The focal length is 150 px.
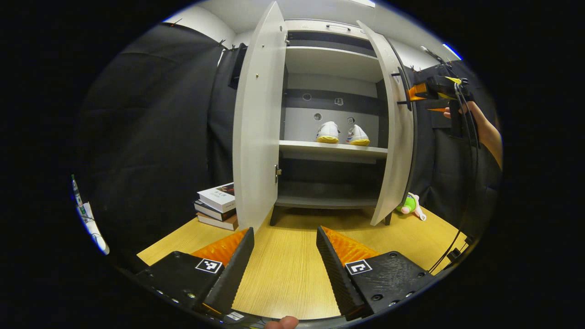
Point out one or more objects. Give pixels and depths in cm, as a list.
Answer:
- grey shoe cabinet [332, 60]: 47.0 cm

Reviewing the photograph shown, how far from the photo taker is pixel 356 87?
619 millimetres

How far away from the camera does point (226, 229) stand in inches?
18.30

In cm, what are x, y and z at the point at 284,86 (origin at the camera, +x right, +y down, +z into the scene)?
(-3.1, -37.3, 51.4)

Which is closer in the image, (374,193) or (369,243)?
(369,243)

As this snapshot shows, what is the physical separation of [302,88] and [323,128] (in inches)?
13.68

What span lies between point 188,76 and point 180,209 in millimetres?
949

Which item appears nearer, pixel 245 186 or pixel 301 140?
pixel 245 186

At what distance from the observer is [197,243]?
34.4 centimetres

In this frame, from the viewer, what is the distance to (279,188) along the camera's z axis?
602 millimetres

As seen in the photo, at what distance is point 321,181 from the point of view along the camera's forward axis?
0.72 meters

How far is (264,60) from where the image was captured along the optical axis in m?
0.25

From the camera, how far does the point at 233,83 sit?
23.0cm

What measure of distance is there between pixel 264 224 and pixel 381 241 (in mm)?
446

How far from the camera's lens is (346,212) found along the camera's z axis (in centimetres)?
62.6

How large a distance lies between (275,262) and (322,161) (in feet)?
1.83

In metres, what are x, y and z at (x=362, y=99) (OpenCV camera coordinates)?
(0.377, -0.401, 0.635)

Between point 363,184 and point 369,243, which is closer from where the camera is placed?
point 369,243
